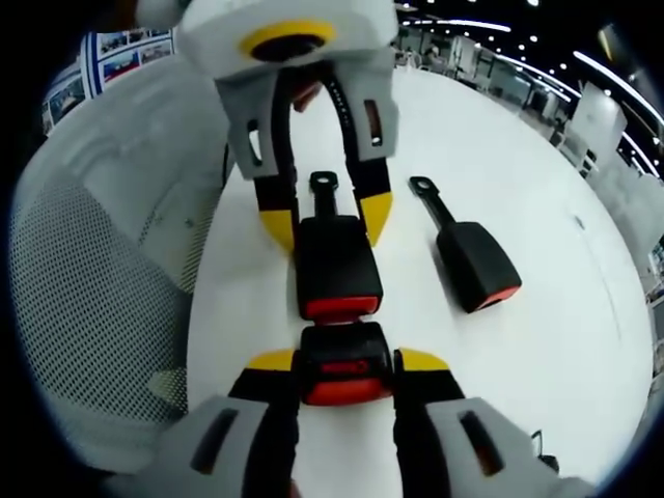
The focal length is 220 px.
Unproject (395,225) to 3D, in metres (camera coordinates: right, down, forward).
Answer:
(0.050, -0.024, 0.187)

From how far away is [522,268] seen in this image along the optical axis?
0.165 meters

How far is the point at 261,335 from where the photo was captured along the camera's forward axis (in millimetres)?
131

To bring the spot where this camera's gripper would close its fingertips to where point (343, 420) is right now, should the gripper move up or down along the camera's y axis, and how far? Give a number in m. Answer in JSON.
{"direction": "down", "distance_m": 0.038}

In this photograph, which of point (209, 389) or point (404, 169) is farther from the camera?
point (404, 169)

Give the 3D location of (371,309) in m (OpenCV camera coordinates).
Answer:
(0.020, 0.034, 0.130)

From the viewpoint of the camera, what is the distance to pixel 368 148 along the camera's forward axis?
115 millimetres

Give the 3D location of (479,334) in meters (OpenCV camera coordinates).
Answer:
(0.106, 0.061, 0.132)

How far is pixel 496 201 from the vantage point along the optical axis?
219mm

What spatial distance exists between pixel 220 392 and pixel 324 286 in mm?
100

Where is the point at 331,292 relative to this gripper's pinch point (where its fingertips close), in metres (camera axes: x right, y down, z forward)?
(-0.008, -0.040, -0.004)

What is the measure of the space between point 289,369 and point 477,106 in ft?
2.983

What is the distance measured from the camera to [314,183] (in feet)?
0.677

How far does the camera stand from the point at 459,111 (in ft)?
1.439

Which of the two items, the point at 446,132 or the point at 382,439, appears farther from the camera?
the point at 446,132

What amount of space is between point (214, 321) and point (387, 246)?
145 millimetres

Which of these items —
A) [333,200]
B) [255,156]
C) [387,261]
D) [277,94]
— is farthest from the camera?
[333,200]

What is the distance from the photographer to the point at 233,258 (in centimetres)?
16.3

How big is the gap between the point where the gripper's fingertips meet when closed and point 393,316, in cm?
4.1

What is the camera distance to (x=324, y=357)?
0.338 ft

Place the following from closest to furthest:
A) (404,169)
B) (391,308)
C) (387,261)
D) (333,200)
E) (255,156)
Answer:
1. (255,156)
2. (391,308)
3. (387,261)
4. (333,200)
5. (404,169)

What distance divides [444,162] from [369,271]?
0.733 ft

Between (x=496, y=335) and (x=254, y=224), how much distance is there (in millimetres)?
223

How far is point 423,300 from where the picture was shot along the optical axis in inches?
5.85

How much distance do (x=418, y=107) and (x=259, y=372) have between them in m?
0.546

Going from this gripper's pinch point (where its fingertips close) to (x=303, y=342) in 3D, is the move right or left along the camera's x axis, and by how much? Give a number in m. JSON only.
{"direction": "left", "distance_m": 0.023}

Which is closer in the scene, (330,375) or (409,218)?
(330,375)
